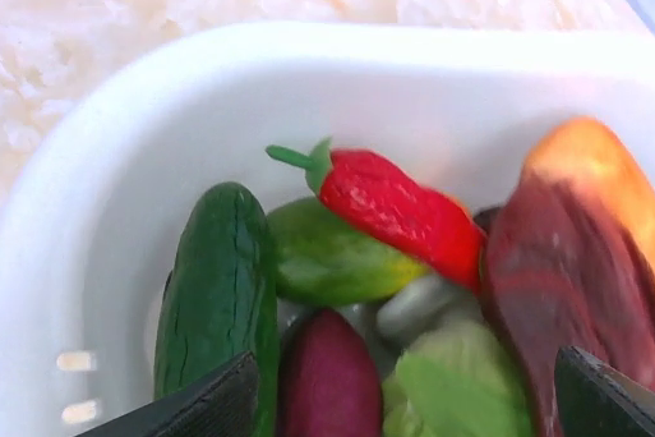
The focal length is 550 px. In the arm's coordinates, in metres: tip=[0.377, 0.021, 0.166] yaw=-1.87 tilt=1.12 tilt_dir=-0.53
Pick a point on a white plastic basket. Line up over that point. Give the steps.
White plastic basket: at (443, 97)
Going straight down, the gripper lands at: (311, 376)
Error right in the picture ~ 0.024 m
Error up in the picture ~ 0.098 m
Picture right, in the arm's axes = (cos(yaw), sin(yaw)) = (cos(-1.87), sin(-1.87)) = (-0.295, -0.956)
Picture up, in the arm's axes = (-sin(yaw), cos(yaw)) = (0.956, -0.295)
Move = error right * picture right + error up * picture up = 0.024 * (-0.295, -0.956) + 0.098 * (0.956, -0.295) = (0.087, -0.052) m
Goal = tip + move = (0.377, 0.021) + (0.087, -0.052) = (0.464, -0.031) m
Distance to move = sqrt(0.087**2 + (-0.052)**2) = 0.101 m
Lined up already (within 0.02 m)? 0.101 >= 0.02, so no
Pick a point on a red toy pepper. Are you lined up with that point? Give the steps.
Red toy pepper: at (399, 211)
Going straight down, the gripper lands at: (311, 376)
Error right in the picture ~ 0.019 m
Error up in the picture ~ 0.063 m
Picture right, in the arm's axes = (cos(yaw), sin(yaw)) = (cos(-1.87), sin(-1.87)) = (-0.295, -0.956)
Picture up, in the arm's axes = (-sin(yaw), cos(yaw)) = (0.956, -0.295)
Move = error right * picture right + error up * picture up = 0.019 * (-0.295, -0.956) + 0.063 * (0.956, -0.295) = (0.055, -0.037) m
Goal = tip + move = (0.377, 0.021) + (0.055, -0.037) = (0.432, -0.016) m
Distance to move = sqrt(0.055**2 + (-0.037)**2) = 0.066 m
Lined up (within 0.02 m)? 0.066 >= 0.02, so no
